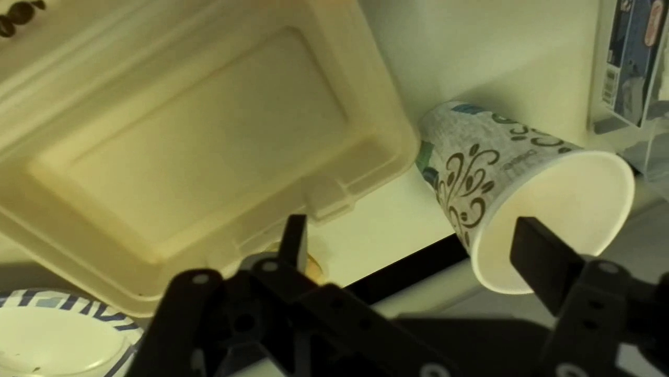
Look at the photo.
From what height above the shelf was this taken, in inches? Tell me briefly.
The camera is at 9.2 inches.
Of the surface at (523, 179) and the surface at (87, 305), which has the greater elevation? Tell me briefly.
It's the surface at (523, 179).
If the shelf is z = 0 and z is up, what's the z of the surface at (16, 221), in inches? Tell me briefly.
It's 1.4 inches up.
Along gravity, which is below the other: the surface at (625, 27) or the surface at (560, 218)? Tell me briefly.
It's the surface at (625, 27).
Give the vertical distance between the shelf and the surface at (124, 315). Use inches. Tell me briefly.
Its height is 1.4 inches.
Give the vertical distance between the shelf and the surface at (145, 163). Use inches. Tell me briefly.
Its height is 0.0 inches.
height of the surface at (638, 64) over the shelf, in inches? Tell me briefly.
It's 1.5 inches up.
